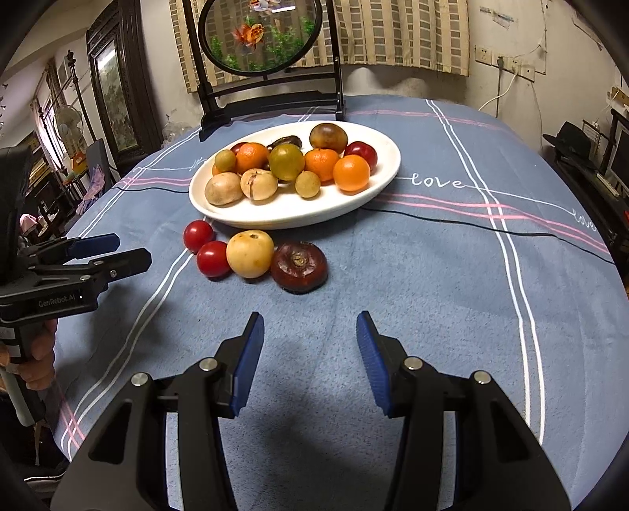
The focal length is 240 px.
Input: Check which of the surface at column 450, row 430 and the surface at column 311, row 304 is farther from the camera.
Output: The surface at column 311, row 304.
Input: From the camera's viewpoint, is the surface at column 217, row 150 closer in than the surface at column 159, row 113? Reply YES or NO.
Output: YES.
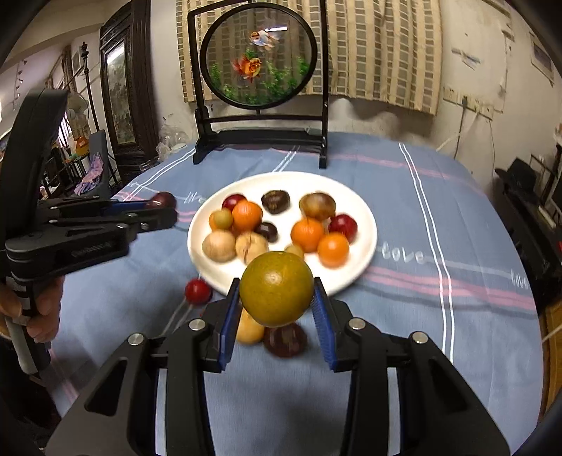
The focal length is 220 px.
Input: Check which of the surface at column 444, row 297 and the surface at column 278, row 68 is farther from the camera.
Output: The surface at column 278, row 68.
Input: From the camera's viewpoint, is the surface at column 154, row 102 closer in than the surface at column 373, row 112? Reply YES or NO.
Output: NO.
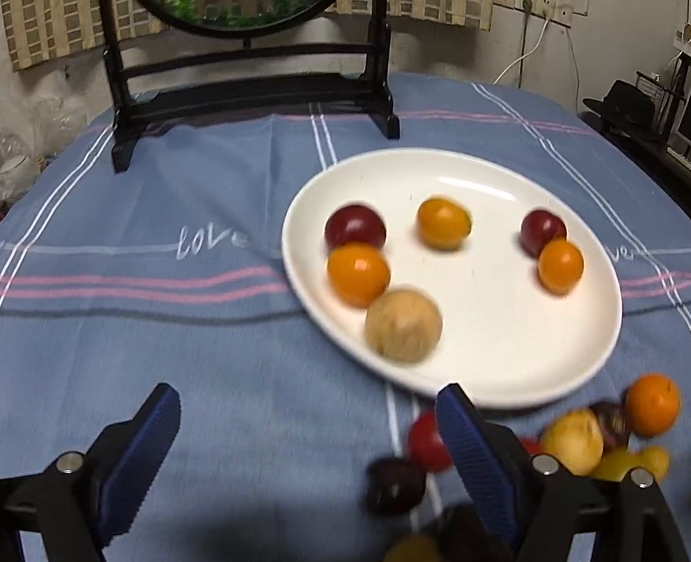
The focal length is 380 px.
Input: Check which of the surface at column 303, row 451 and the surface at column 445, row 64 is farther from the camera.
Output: The surface at column 445, row 64.
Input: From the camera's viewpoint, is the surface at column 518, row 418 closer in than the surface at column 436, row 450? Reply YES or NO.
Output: NO.
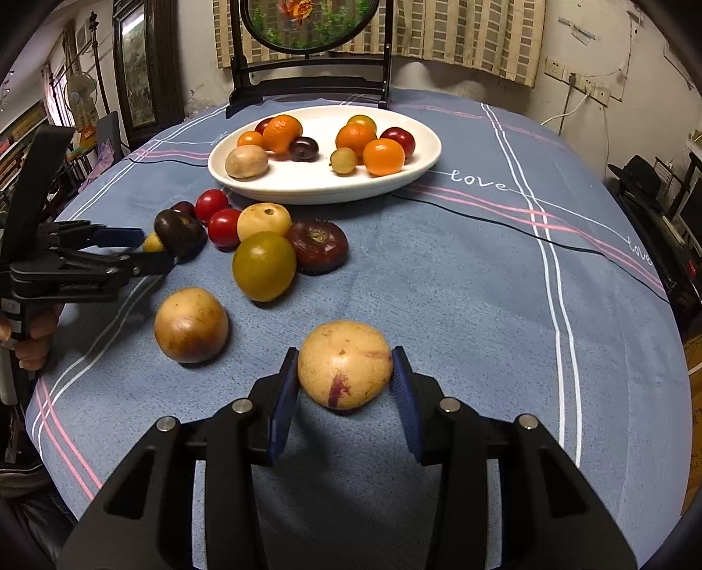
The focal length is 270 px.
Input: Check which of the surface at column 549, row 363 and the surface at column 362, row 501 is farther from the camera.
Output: The surface at column 549, row 363.
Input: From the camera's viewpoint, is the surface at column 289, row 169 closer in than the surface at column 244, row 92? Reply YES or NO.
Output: YES.
